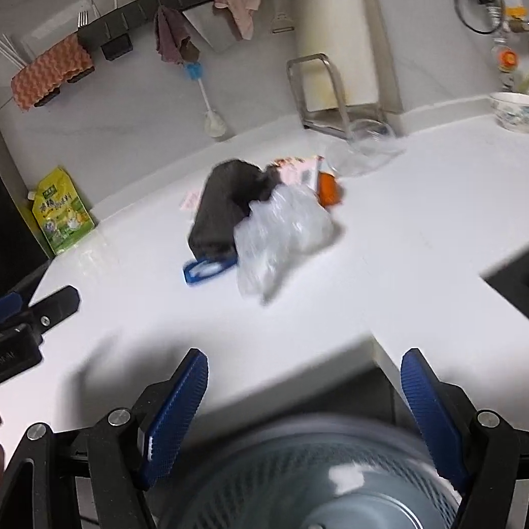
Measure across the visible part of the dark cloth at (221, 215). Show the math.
Actual span ≈ 11.7 cm
Edge pixels: (195, 258), (254, 164)
Apparent span = √((254 − 195)² + (258 − 164)²) = 111 px
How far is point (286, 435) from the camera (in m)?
0.231
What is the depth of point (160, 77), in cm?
50.2
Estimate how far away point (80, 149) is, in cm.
51.4
